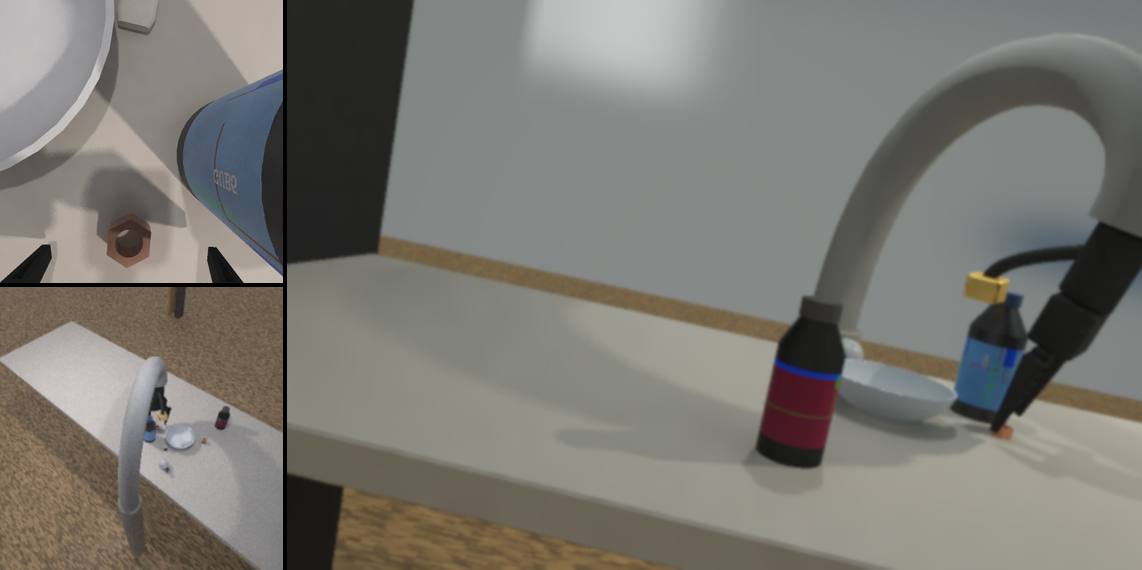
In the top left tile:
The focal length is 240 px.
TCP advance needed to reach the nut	0.7 centimeters
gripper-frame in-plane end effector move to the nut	0.1 centimeters to the left, then 0.6 centimeters down
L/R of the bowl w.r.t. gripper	Left
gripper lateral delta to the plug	0.3 centimeters to the right
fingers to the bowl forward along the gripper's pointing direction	2.9 centimeters
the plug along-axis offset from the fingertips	4.0 centimeters
